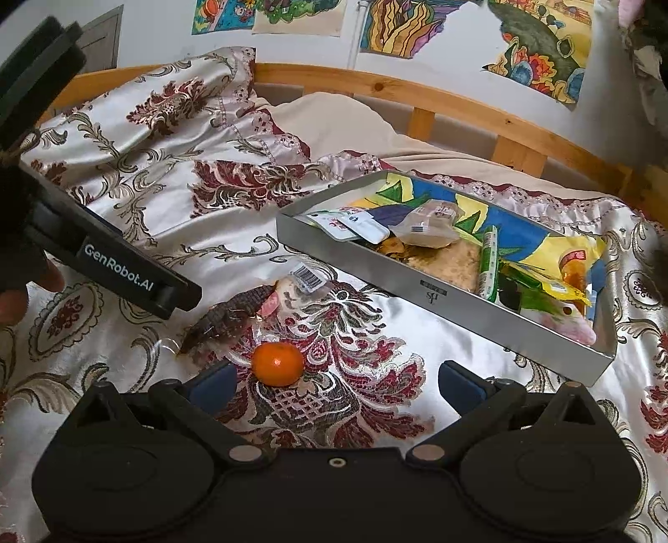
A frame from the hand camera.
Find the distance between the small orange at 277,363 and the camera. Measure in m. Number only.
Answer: 0.188
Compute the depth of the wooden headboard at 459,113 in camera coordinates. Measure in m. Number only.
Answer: 0.537
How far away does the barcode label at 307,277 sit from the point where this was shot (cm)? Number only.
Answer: 24.6
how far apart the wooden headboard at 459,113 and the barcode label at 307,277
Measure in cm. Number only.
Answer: 53.3
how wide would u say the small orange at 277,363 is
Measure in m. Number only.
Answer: 0.035
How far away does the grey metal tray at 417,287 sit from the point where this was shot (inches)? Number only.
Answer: 9.8
